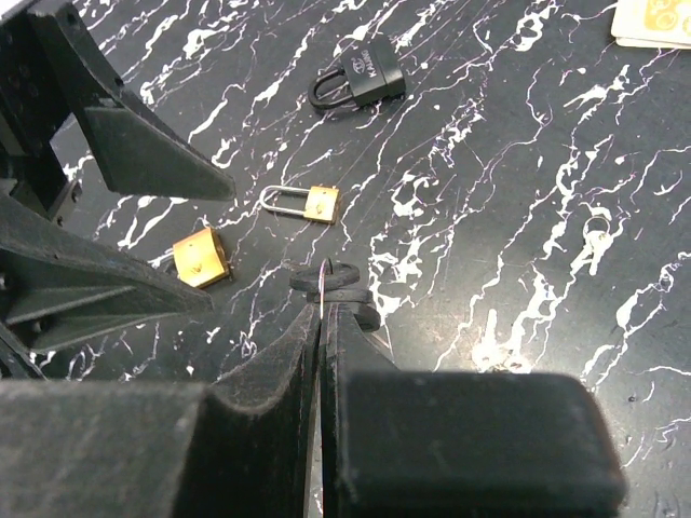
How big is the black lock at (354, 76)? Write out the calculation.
Real span ≈ 8.8 cm
Opposite edges: (307, 92), (397, 62)
Apparent span = sqrt((397 - 307)^2 + (92 - 62)^2) = 95 px
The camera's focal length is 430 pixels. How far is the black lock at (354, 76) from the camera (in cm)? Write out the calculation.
Distance from the camera = focal length * real span / apparent span = 430 * 8.8 / 95 = 39.8 cm
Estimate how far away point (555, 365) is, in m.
0.301
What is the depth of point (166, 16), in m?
0.493
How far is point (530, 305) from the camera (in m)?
0.316
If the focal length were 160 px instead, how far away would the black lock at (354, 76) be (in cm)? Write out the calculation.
Distance from the camera = focal length * real span / apparent span = 160 * 8.8 / 95 = 14.8 cm
